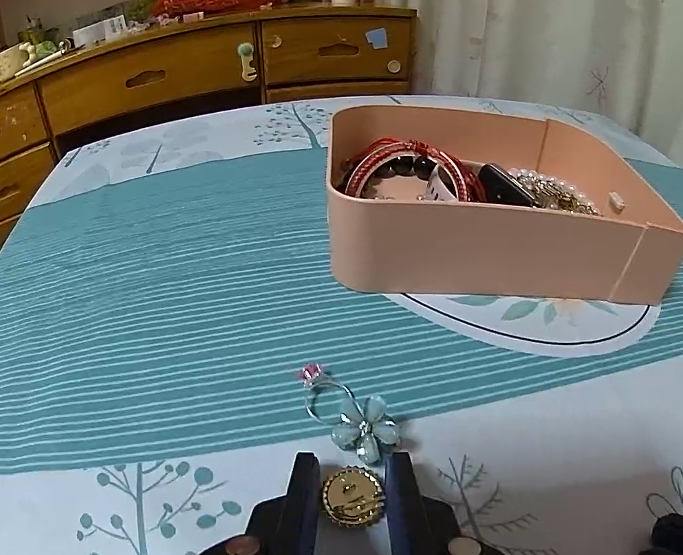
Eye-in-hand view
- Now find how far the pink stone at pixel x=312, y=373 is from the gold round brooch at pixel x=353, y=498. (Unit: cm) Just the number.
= 5.2
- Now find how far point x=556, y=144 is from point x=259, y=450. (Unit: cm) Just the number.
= 26.7
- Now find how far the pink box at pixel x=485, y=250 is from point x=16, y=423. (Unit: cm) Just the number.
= 21.2
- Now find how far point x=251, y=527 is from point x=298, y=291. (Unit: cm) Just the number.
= 11.7
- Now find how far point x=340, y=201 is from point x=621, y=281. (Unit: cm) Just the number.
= 14.0
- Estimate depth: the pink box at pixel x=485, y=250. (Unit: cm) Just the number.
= 17.0
